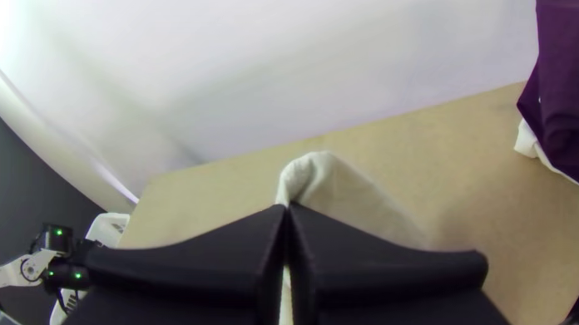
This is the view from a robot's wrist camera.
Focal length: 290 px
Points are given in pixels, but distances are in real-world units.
<question>how far apart point (x=172, y=201) and point (x=111, y=23)</question>
<answer>Close to 0.439 meters.</answer>
<question>camera to point (x=60, y=201) longer than camera to point (x=113, y=1)? True or false?</question>
<answer>True</answer>
<question>If you stretched a string from point (x=113, y=1) straight to point (x=337, y=68), how long would it be?</question>
<answer>About 0.468 meters.</answer>
<question>Let me know the depth of point (x=172, y=201).</question>
<answer>That's 0.651 meters.</answer>
<question>From this vantage point, how far off is point (x=111, y=23)?</question>
<answer>Estimated at 0.471 meters.</answer>
<question>Give an estimate of the distance between point (x=516, y=140) and point (x=492, y=280).</question>
<answer>Around 0.168 meters.</answer>
